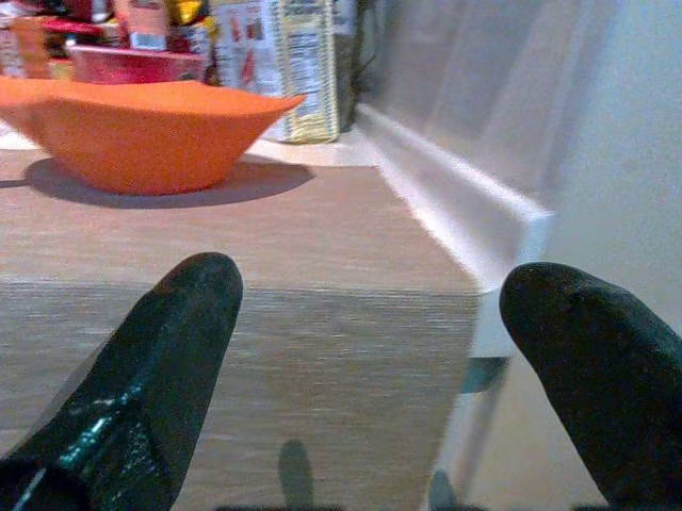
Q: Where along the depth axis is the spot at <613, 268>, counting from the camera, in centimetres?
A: roughly 18.1 centimetres
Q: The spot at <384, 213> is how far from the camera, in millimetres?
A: roughly 263 millimetres
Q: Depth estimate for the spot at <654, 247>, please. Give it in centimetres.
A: roughly 17.9 centimetres
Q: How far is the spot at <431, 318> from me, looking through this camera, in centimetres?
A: roughly 17.4 centimetres
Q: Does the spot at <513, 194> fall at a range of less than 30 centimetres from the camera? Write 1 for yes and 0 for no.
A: 1
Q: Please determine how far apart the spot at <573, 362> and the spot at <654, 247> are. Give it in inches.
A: roughly 5.4 inches
